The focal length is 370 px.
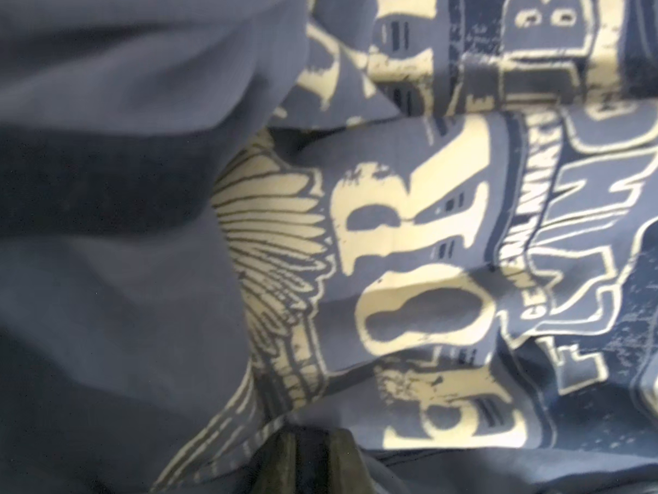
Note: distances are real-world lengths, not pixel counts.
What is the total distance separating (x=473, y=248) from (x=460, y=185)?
0.018 m

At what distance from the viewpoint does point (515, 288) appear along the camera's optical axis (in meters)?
0.102

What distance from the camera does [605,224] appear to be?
3.90 inches

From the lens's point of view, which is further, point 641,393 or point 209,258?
point 641,393

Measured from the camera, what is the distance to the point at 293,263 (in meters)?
0.092

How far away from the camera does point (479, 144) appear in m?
0.085

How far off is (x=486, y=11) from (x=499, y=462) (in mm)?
117

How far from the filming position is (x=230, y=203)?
0.282 ft

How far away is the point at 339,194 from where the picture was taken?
0.277ft

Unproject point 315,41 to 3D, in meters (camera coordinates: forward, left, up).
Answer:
(0.077, 0.003, 0.040)

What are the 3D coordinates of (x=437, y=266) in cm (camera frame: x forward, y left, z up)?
(9.9, -2.9, -0.5)

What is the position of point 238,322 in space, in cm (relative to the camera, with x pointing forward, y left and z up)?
(8.6, 2.2, -1.7)

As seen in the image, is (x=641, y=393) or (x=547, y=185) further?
(x=641, y=393)

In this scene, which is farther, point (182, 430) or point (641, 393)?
point (641, 393)

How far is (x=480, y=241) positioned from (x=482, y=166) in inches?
0.76

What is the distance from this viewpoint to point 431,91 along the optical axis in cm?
9.0

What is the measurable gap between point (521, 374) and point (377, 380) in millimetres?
43

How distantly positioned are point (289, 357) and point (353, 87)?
0.065 meters

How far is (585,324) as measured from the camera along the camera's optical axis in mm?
109

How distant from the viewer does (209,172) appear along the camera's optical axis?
0.075 m
